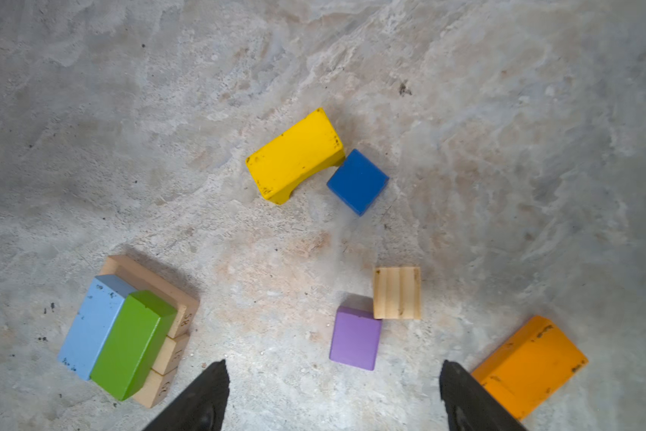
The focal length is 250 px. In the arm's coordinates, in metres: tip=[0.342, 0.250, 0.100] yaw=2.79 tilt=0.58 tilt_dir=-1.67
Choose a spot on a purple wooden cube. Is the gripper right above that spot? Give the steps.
Purple wooden cube: pixel (357, 329)
Going straight down, the gripper lands at: (347, 327)
Gap right in the image ≈ 0.006 m
Gap up in the image ≈ -0.001 m
Image right, in the arm's axes = (cos(yaw), sin(yaw)) = (cos(2.79), sin(2.79)) = (-0.939, 0.344)
Image up, in the arm's axes = (-sin(yaw), cos(yaw)) = (-0.344, -0.939)
Move = gap right × image right + gap up × image up = 0.006 × (-0.939, 0.344) + (-0.001) × (-0.344, -0.939) = (-0.005, 0.003) m
Goal = tip + move = (0.342, 0.250) + (-0.005, 0.003) = (0.337, 0.253) m
Length of the move = √((-0.005)² + 0.003²) = 0.006 m
Lined up (within 0.02 m)? 0.006 < 0.02, so yes
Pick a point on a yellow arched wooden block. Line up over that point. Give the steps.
Yellow arched wooden block: pixel (306, 149)
Going straight down, the gripper lands at: (347, 327)
Gap right in the image ≈ -0.023 m
Gap up in the image ≈ 0.103 m
Image right, in the arm's axes = (cos(yaw), sin(yaw)) = (cos(2.79), sin(2.79)) = (-0.939, 0.344)
Image up, in the arm's axes = (-sin(yaw), cos(yaw)) = (-0.344, -0.939)
Move = gap right × image right + gap up × image up = -0.023 × (-0.939, 0.344) + 0.103 × (-0.344, -0.939) = (-0.014, -0.105) m
Goal = tip + move = (0.342, 0.250) + (-0.014, -0.105) = (0.328, 0.145) m
Length of the move = √((-0.014)² + (-0.105)²) = 0.106 m
Lined up to begin with (within 0.02 m)? 0.106 ≥ 0.02, so no
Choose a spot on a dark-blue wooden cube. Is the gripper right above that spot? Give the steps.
Dark-blue wooden cube: pixel (357, 182)
Going straight down, the gripper lands at: (347, 327)
Gap right in the image ≈ 0.008 m
Gap up in the image ≈ 0.087 m
Image right, in the arm's axes = (cos(yaw), sin(yaw)) = (cos(2.79), sin(2.79)) = (-0.939, 0.344)
Image up, in the arm's axes = (-sin(yaw), cos(yaw)) = (-0.344, -0.939)
Move = gap right × image right + gap up × image up = 0.008 × (-0.939, 0.344) + 0.087 × (-0.344, -0.939) = (-0.037, -0.079) m
Goal = tip + move = (0.342, 0.250) + (-0.037, -0.079) = (0.305, 0.171) m
Length of the move = √((-0.037)² + (-0.079)²) = 0.087 m
Lined up (within 0.02 m)? 0.087 ≥ 0.02, so no
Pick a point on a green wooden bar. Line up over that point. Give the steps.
Green wooden bar: pixel (144, 320)
Going straight down, the gripper lands at: (347, 327)
Gap right in the image ≈ -0.131 m
Gap up in the image ≈ 0.004 m
Image right, in the arm's axes = (cos(yaw), sin(yaw)) = (cos(2.79), sin(2.79)) = (-0.939, 0.344)
Image up, in the arm's axes = (-sin(yaw), cos(yaw)) = (-0.344, -0.939)
Move = gap right × image right + gap up × image up = -0.131 × (-0.939, 0.344) + 0.004 × (-0.344, -0.939) = (0.122, -0.049) m
Goal = tip + move = (0.342, 0.250) + (0.122, -0.049) = (0.464, 0.201) m
Length of the move = √(0.122² + (-0.049)²) = 0.131 m
Lined up to begin with (within 0.02 m)? 0.131 ≥ 0.02, so no
